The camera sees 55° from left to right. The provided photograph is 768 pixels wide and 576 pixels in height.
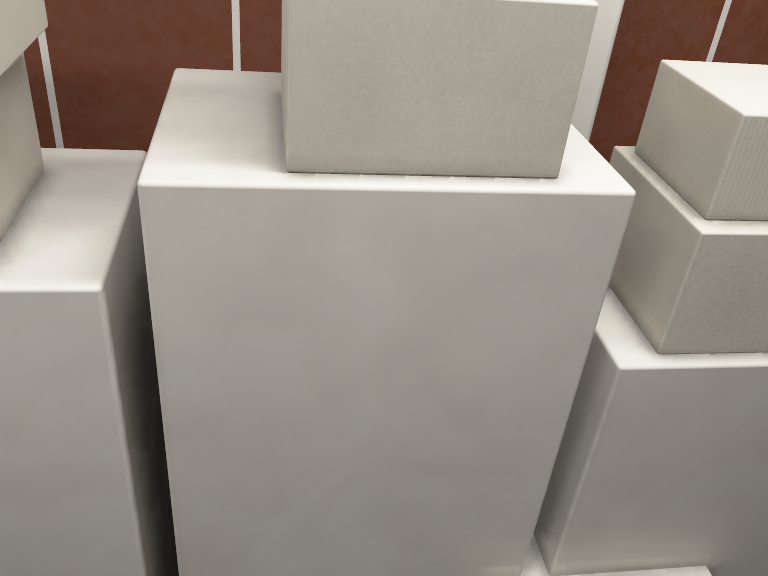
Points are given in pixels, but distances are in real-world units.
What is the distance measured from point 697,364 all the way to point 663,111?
0.550m

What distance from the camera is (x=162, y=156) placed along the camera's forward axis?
4.052 feet

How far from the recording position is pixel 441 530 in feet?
5.676

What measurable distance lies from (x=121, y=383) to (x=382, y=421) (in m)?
0.522

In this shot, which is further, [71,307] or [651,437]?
[651,437]

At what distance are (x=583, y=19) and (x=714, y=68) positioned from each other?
58.3cm

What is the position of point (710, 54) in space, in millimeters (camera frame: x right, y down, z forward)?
(981, -701, 2195)

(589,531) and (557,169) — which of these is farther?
(589,531)

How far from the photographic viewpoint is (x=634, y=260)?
165.2 cm

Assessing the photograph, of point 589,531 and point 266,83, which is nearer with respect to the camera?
point 266,83

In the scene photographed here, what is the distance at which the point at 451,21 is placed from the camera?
44.00 inches

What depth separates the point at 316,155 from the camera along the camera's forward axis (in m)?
1.208

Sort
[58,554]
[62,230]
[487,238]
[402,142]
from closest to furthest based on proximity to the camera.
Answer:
[402,142] < [487,238] < [62,230] < [58,554]

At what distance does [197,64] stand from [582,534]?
159.7cm

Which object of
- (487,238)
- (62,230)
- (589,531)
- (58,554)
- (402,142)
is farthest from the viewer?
(589,531)

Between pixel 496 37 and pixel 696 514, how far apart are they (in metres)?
1.330

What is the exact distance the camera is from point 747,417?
1656 millimetres

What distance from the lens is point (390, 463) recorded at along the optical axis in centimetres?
158.0

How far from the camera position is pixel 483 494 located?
1679mm

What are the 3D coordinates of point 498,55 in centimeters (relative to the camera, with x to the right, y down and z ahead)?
(18.1, -36.8, 115.7)

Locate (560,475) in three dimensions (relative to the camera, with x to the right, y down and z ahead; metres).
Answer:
(0.440, 0.467, 1.820)

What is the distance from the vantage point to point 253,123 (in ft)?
4.581

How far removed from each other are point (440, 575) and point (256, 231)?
3.520 feet
